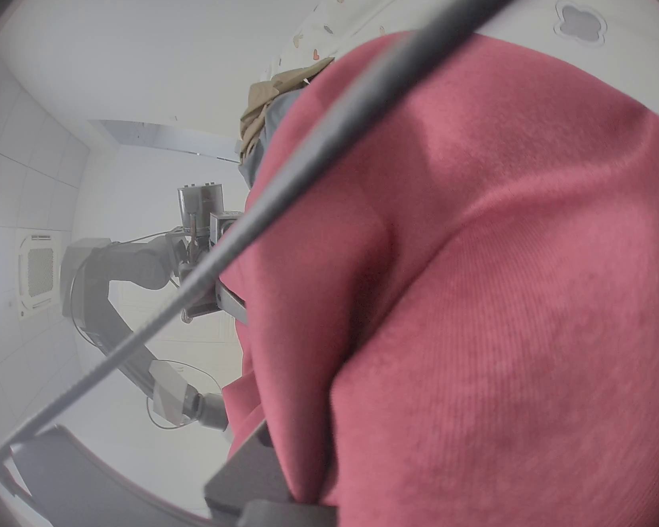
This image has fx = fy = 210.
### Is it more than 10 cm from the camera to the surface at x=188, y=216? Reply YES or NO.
YES.

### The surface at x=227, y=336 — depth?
Roughly 248.6 cm from the viewpoint.

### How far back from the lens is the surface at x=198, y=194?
It's 21.4 cm away.

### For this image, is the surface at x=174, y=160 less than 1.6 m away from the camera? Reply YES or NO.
NO.

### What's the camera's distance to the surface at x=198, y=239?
Depth: 23.2 cm.

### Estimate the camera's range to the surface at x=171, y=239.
It's roughly 23.5 cm from the lens.

